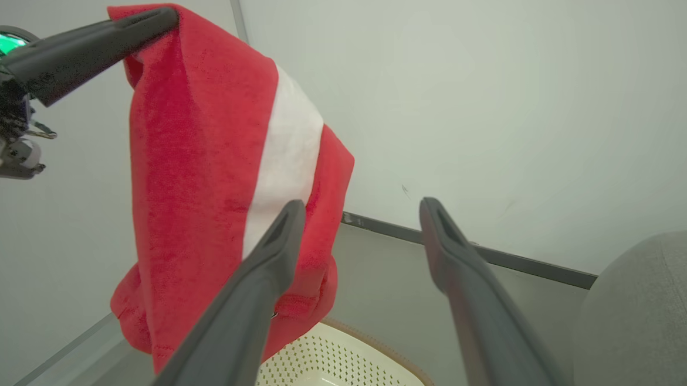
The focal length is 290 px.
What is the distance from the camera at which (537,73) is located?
0.548 meters

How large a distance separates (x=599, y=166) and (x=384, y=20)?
54.0 cm

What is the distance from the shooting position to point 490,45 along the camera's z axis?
566 millimetres

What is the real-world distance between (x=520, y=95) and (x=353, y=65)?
38.3 cm

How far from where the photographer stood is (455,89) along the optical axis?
637mm

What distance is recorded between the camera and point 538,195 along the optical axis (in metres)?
0.652

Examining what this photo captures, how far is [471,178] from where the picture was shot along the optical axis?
71.4 centimetres

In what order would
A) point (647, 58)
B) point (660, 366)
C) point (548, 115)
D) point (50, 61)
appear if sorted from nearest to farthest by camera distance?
point (50, 61) < point (660, 366) < point (647, 58) < point (548, 115)

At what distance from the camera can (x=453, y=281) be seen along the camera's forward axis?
3.09 inches

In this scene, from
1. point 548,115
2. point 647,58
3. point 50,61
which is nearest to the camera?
point 50,61

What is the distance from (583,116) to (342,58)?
0.535 metres

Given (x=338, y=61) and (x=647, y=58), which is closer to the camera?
(x=647, y=58)

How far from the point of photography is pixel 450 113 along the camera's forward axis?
0.666m

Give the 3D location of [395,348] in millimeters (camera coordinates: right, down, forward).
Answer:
(109, 329, 607)

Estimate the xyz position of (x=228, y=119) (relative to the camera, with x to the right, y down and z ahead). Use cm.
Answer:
(-6.3, -4.0, 15.9)

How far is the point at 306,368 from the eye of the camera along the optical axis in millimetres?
577

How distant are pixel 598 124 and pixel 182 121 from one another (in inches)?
27.17

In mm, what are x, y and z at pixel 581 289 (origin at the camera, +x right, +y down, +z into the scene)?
(582, 237, 691)

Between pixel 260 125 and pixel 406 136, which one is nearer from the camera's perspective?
pixel 260 125

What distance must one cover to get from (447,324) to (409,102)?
523mm

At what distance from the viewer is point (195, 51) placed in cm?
15.6

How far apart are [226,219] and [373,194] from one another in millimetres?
754

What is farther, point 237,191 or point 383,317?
point 383,317
